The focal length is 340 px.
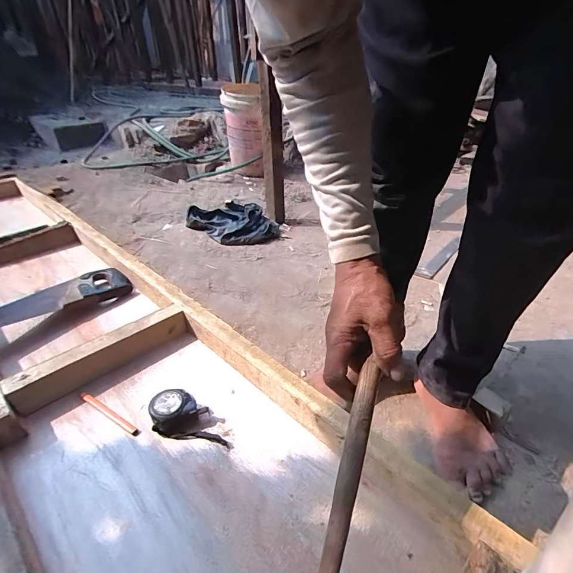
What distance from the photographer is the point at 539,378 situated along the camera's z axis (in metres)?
0.66

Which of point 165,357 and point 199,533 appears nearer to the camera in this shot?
point 199,533

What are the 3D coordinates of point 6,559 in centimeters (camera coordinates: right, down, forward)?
(-29.6, 29.0, 36.8)

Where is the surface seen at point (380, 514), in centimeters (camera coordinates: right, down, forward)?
(11.7, 28.5, 41.0)

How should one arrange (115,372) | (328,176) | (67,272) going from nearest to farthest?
(328,176) → (115,372) → (67,272)

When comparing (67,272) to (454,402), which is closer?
(454,402)

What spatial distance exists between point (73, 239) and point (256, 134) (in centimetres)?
96.0

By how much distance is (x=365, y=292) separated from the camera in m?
0.33

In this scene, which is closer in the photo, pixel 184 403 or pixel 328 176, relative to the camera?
pixel 328 176

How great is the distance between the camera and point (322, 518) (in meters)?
0.41

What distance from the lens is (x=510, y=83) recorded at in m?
0.37

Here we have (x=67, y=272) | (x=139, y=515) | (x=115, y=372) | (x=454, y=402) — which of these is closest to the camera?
(x=139, y=515)

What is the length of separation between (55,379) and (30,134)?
2430 mm

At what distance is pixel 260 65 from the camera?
110.3cm

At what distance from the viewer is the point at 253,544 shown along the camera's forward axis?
39.9cm

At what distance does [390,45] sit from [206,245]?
0.88 m

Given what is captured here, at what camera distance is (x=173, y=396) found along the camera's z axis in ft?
1.76

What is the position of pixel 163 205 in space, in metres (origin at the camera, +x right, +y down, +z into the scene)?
(-0.511, -0.333, 1.484)

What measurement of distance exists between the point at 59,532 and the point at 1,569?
61mm

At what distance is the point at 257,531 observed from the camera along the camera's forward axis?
16.13 inches

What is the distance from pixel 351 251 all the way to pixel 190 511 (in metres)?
0.39

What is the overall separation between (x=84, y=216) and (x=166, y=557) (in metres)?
1.27

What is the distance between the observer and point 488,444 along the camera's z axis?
1.667 feet
